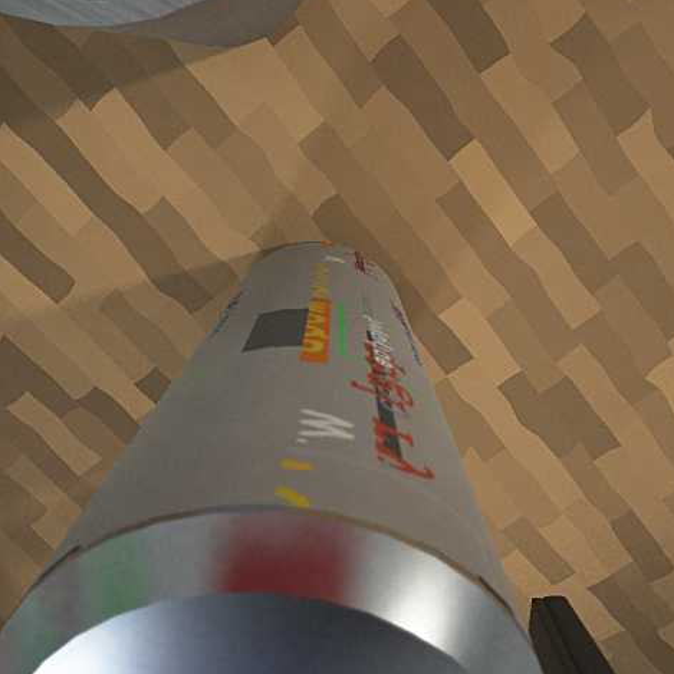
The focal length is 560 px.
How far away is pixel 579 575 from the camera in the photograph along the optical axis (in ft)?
0.68

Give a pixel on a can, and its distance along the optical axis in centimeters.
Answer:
[279,538], 4.3 centimeters

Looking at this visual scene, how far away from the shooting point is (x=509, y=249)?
16.8 cm

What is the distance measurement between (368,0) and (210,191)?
6.7cm

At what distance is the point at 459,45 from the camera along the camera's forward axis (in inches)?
5.86

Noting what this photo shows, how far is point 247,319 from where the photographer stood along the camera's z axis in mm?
96

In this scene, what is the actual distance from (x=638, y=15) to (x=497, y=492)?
5.92 inches

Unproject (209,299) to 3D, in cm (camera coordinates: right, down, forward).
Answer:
(-4.0, -1.2, 17.3)

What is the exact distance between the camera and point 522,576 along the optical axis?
208mm

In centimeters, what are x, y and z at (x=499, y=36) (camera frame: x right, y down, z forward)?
(4.4, -8.1, 14.8)

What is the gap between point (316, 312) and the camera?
9.5 cm

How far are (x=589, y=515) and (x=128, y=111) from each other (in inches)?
7.87

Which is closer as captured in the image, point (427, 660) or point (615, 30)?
point (427, 660)

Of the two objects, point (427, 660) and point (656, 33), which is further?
point (656, 33)

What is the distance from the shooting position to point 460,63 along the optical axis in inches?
5.93

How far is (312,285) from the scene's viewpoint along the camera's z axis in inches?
4.42

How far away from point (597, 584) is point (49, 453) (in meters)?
0.20
